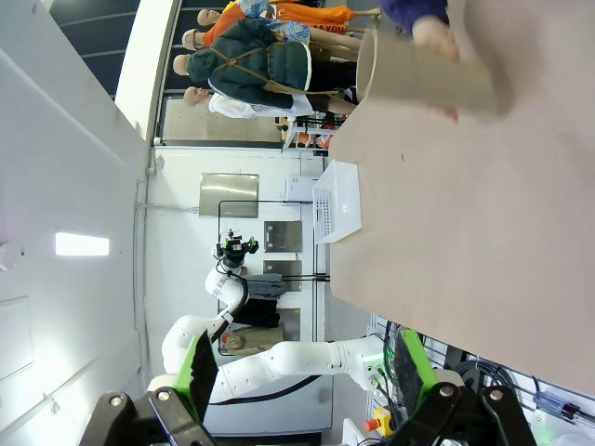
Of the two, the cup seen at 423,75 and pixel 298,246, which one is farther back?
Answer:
pixel 298,246
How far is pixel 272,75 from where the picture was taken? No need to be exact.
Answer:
1.9 metres
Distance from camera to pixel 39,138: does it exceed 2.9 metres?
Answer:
no
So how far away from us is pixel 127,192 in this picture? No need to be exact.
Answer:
3.3 metres
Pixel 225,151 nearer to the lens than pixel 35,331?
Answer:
no
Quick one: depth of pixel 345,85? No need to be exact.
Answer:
2.0 metres
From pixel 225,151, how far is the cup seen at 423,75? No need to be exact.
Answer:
4.0 metres
